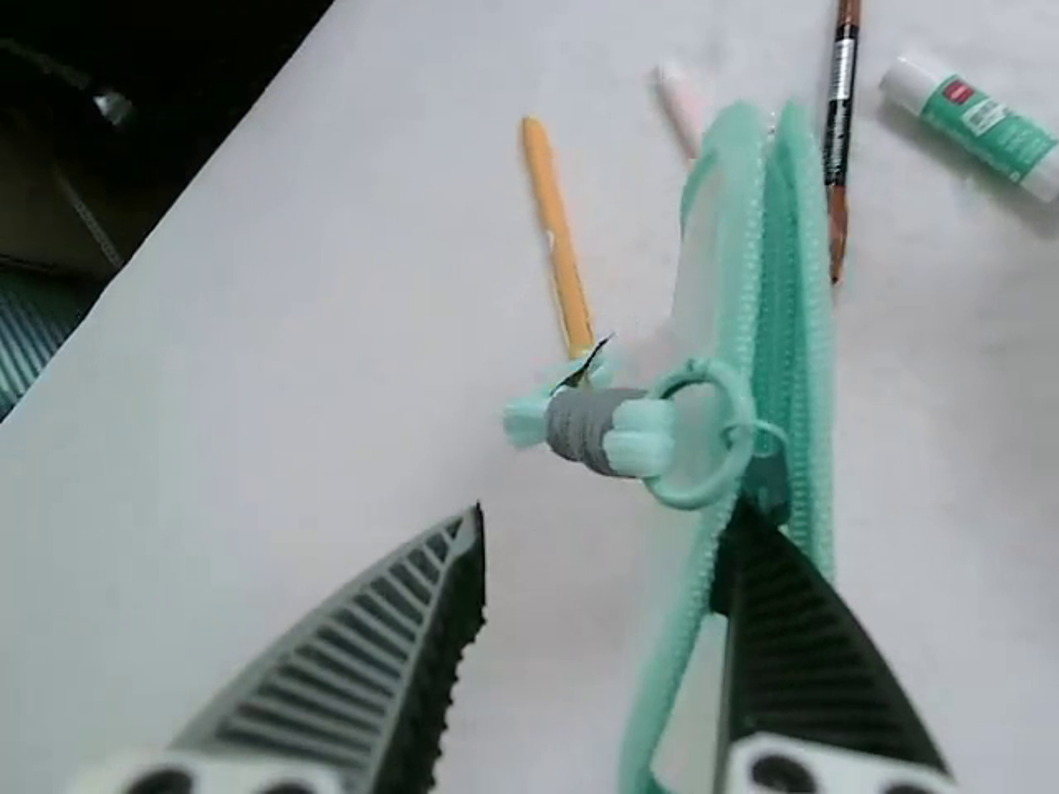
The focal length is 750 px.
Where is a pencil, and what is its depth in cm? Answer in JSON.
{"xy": [535, 139], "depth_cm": 32.1}
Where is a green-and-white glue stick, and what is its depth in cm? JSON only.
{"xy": [920, 83], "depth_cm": 26.1}
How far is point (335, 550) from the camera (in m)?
0.349
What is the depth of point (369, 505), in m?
0.344
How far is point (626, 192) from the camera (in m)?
0.312
